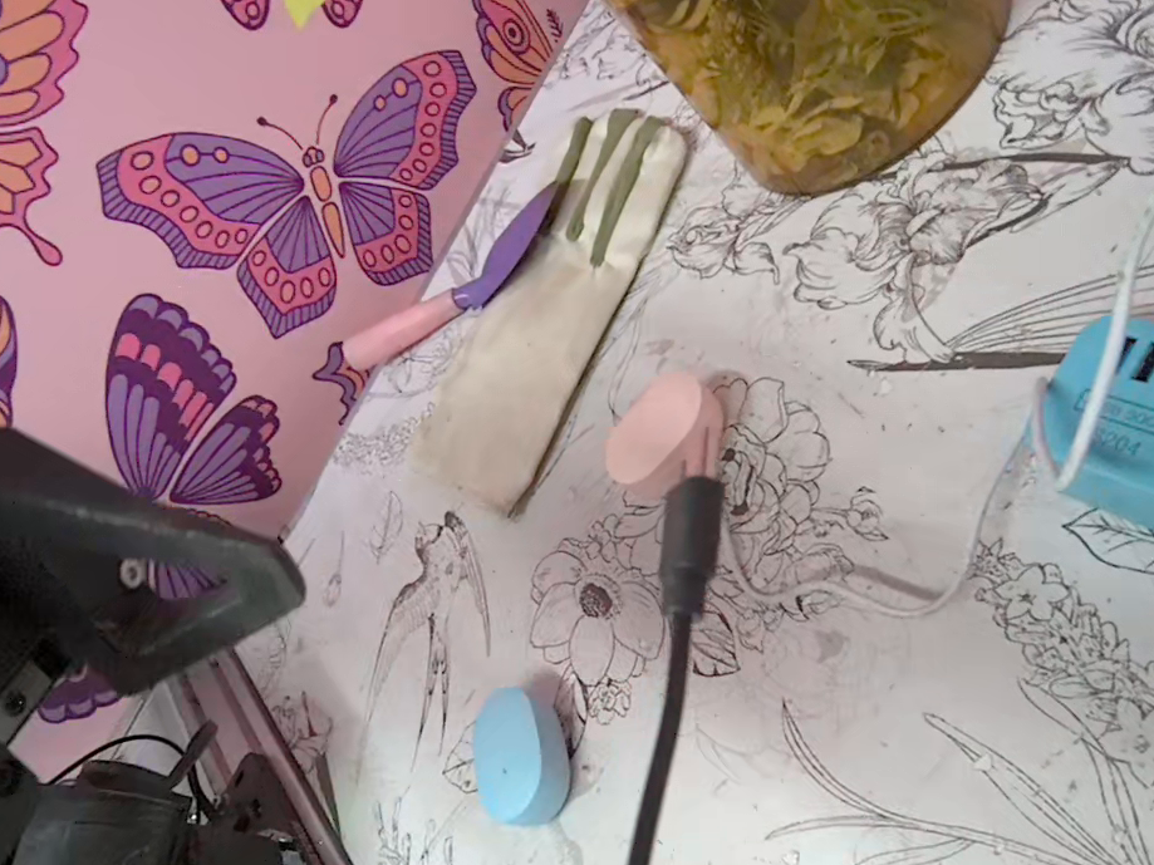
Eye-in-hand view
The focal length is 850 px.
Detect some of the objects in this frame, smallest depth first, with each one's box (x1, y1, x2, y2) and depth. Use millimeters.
- white USB cable: [722, 406, 1040, 619]; 323 mm
- light blue round object: [473, 687, 569, 825]; 374 mm
- pink round plug: [607, 372, 725, 500]; 388 mm
- beige glove: [412, 109, 687, 515]; 517 mm
- purple garden trowel: [343, 181, 561, 372]; 622 mm

